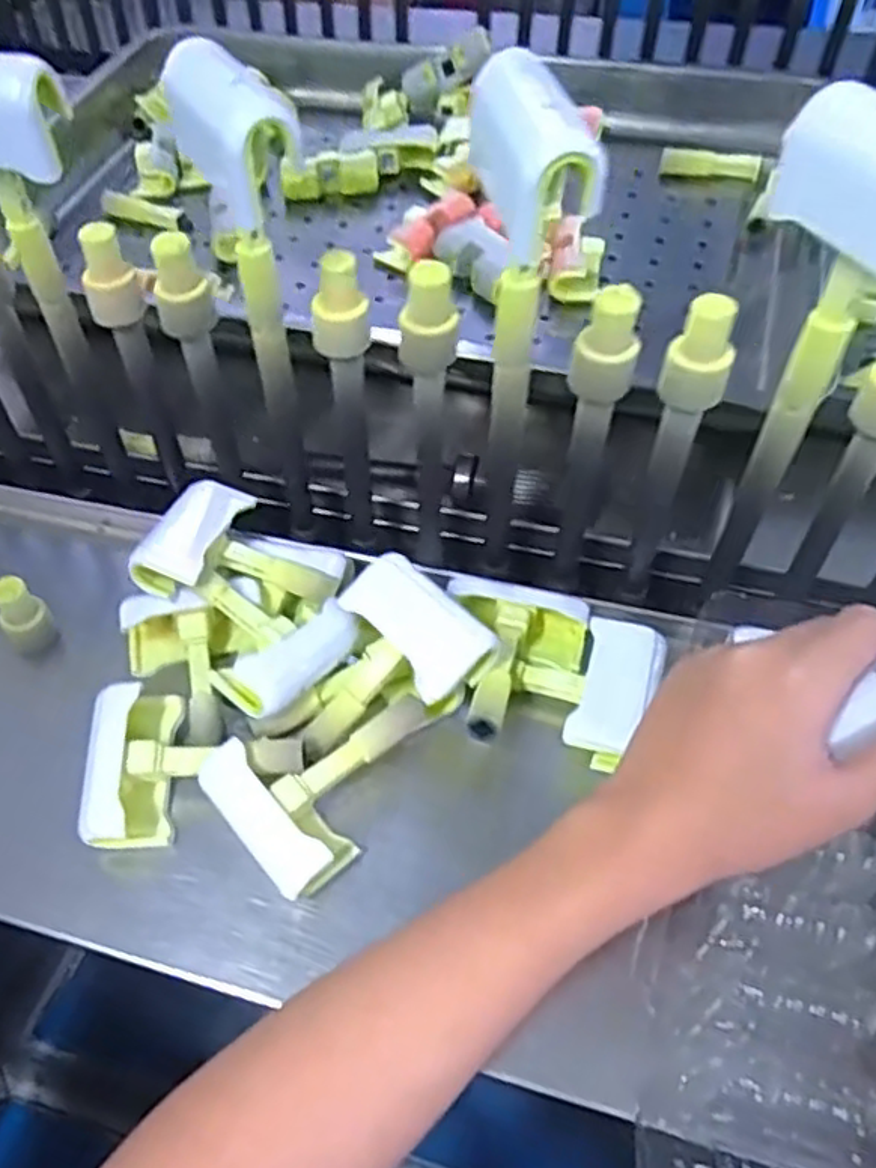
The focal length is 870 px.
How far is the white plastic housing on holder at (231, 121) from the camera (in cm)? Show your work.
Endpoints: (160, 74), (263, 227)
Physical size: about 6.9 cm
Size in pixels = sqrt((263 - 160)^2 + (227 - 74)^2) = 184 px
Distance = focal length * physical size / size in pixels = 870 * 6.9 / 184 = 32.6 cm
